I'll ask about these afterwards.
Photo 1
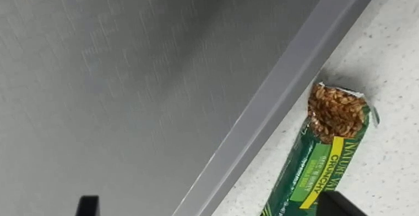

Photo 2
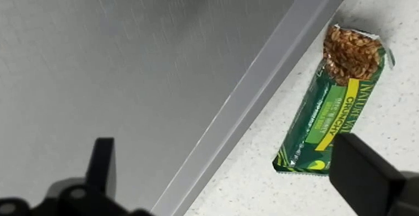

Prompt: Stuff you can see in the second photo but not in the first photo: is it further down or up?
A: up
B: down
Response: B

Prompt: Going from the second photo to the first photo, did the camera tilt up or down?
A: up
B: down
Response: A

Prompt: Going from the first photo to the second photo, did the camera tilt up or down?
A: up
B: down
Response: B

